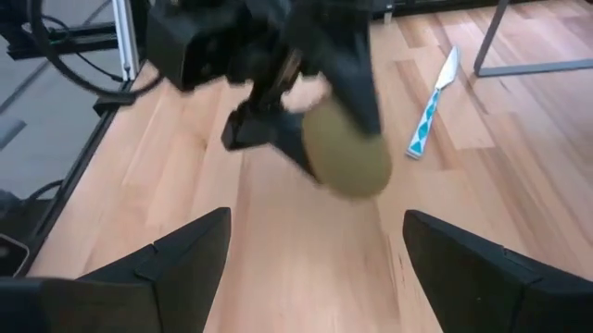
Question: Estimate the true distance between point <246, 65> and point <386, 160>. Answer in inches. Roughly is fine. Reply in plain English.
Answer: Estimated: 5 inches.

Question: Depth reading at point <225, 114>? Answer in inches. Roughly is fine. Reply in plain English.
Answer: Roughly 16 inches.

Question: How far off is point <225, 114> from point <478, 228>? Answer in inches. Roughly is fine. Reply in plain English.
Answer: It comes to 12 inches.

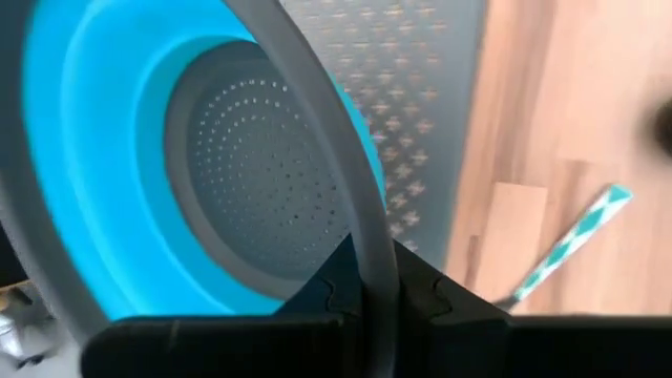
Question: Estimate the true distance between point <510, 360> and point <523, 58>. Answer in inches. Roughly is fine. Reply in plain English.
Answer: Estimated: 12 inches.

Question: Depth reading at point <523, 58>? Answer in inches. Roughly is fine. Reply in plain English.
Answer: Roughly 11 inches.

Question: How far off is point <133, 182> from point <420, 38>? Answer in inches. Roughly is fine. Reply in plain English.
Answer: It comes to 6 inches.

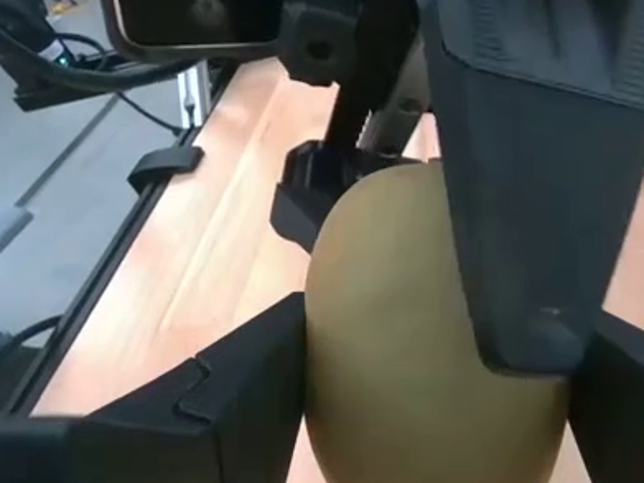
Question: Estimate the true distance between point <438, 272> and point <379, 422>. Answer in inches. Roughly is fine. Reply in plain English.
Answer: Estimated: 1 inch.

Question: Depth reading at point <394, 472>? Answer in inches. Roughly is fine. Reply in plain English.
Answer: Roughly 3 inches.

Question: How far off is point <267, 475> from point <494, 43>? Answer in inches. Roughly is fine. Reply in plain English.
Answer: It comes to 3 inches.

